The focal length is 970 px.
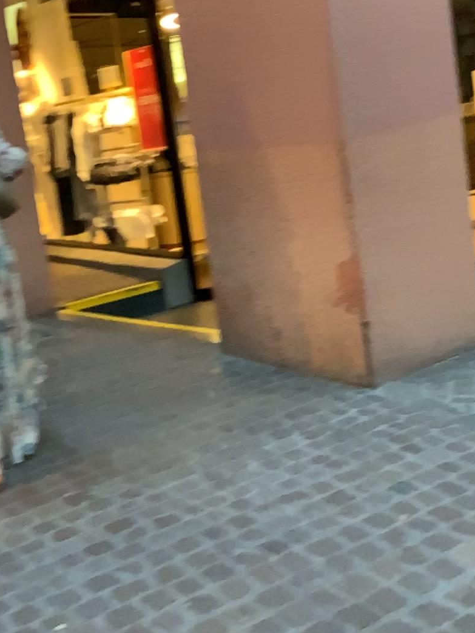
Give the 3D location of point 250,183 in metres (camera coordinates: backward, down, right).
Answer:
(-4.38, -0.61, 0.06)

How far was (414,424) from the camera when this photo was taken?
3716 mm

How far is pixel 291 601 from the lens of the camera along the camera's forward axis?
2.56 metres

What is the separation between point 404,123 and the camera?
445 cm

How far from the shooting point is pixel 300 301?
4.29m

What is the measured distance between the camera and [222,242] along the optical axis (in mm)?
4589

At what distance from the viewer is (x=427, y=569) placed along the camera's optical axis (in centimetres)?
263

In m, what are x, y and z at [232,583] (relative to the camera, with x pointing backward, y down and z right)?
(-2.69, 0.72, -0.01)

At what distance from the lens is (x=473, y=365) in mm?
4447

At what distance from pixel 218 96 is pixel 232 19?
0.36 metres

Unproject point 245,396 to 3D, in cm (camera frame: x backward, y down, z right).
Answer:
(-423, 34, 4)

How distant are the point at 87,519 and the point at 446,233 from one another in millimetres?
2411

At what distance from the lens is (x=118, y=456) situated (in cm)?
371

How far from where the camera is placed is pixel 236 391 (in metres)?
4.30
